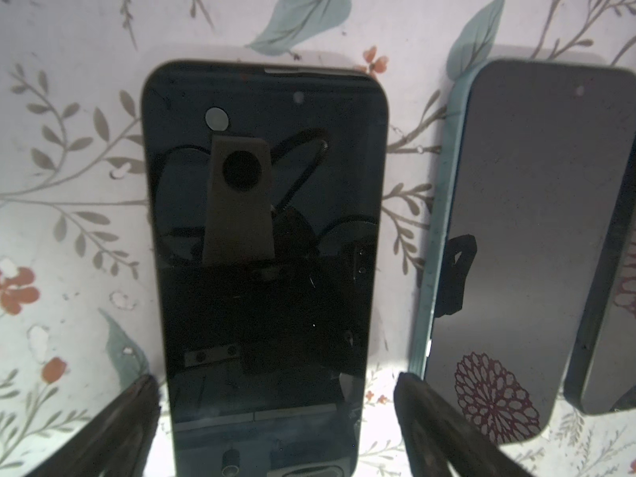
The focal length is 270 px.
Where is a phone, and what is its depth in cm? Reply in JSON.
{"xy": [264, 141], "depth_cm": 7.9}
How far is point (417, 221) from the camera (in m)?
0.101
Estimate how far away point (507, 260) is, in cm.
10.1
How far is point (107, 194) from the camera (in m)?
0.082
